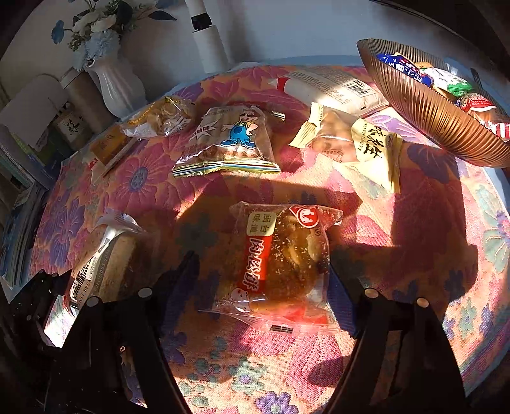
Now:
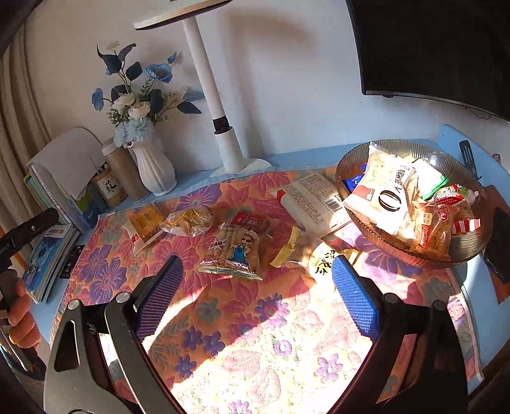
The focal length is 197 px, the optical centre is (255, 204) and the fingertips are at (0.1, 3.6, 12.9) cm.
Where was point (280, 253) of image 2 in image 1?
[301, 132]
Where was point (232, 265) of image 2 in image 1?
[228, 152]
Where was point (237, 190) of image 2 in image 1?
[224, 84]
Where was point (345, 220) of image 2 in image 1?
[374, 105]
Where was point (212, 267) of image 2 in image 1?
[195, 165]
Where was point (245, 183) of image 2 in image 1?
[233, 76]
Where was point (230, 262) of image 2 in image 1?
[224, 148]
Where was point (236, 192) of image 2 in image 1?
[223, 85]
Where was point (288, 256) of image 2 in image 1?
[316, 134]
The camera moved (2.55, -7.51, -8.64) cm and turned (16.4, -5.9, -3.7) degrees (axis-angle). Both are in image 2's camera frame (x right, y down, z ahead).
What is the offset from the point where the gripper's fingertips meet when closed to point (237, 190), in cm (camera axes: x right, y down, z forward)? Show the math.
Match in image 1: (224, 84)
Lens distortion: too large to triangulate
Estimated depth ≈ 37.9 cm
Right of the camera ≈ -3.3 cm
Down from the camera ≈ -2.7 cm
From the fingertips = (right, down, depth) − fingertips = (-3.3, -2.7, 37.9) − (0.1, 3.6, 12.9) = (-3.4, -6.3, 25.0) cm
If I closed now, would that point be between the fingertips? no
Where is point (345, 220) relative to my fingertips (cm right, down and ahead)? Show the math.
Match in image 1: (374, 105)
Lens distortion: too large to triangulate
Estimated depth ≈ 27.0 cm
Right of the camera ≈ 13.4 cm
Down from the camera ≈ 2.4 cm
From the fingertips = (right, down, depth) − fingertips = (13.4, 2.4, 27.0) − (0.1, 3.6, 12.9) = (13.3, -1.2, 14.1) cm
If I closed now, would that point be between the fingertips? no
